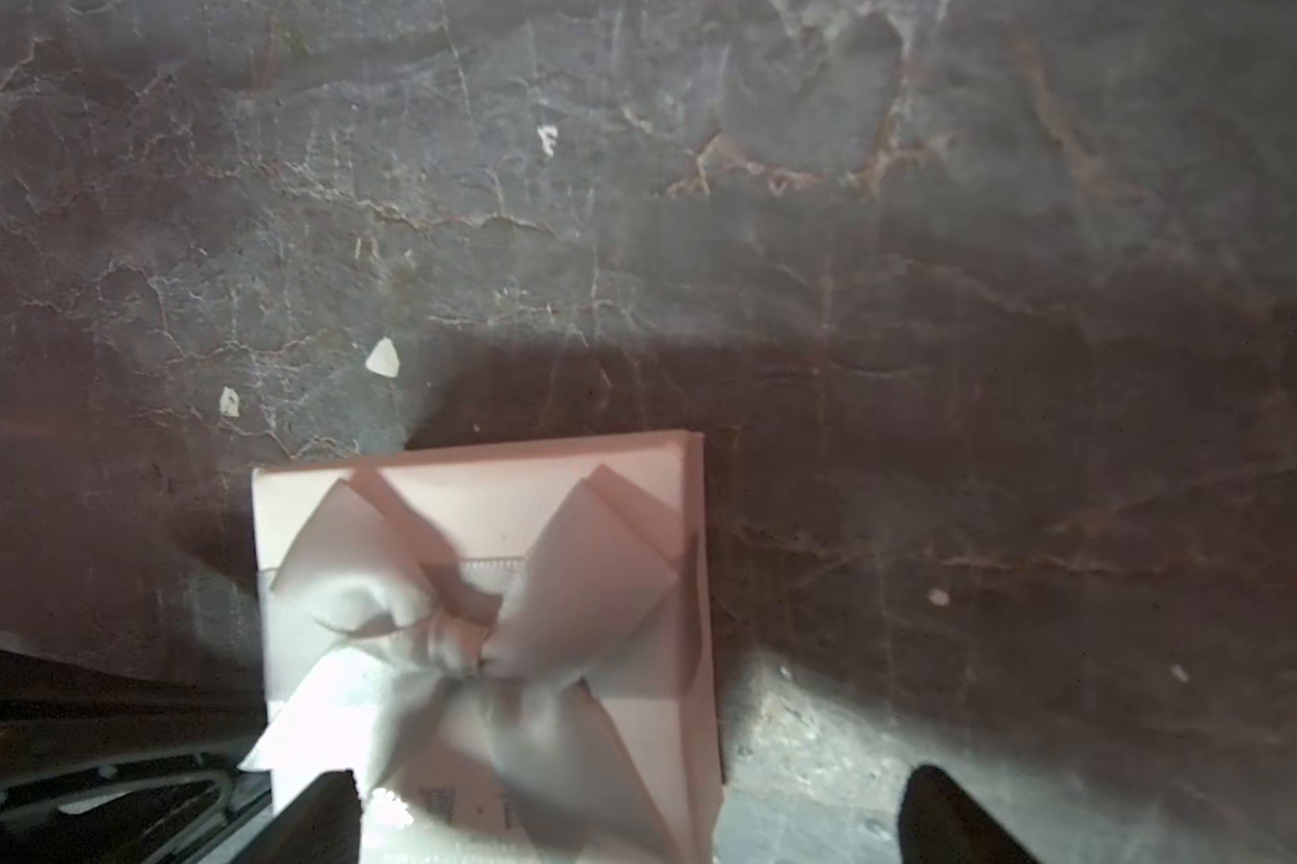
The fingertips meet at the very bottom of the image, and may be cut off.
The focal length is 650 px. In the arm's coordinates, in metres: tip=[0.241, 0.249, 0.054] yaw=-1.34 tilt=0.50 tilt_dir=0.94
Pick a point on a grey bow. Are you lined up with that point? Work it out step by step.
Grey bow: at (499, 676)
Spot straight below the gripper: (633, 795)
Gap right in the picture ≈ -0.021 m
Gap up in the picture ≈ 0.015 m
Picture right, in the arm's axes = (cos(yaw), sin(yaw)) = (cos(-1.34), sin(-1.34)) = (0.229, -0.973)
Picture up, in the arm's axes = (-sin(yaw), cos(yaw)) = (0.973, 0.229)
Move = gap right × picture right + gap up × picture up = -0.021 × (0.229, -0.973) + 0.015 × (0.973, 0.229) = (0.010, 0.024) m
Goal = tip + move = (0.241, 0.249) + (0.010, 0.024) = (0.251, 0.273) m
Distance to move = √(0.010² + 0.024²) = 0.026 m
Lined up (within 0.02 m)? 0.026 ≥ 0.02, so no
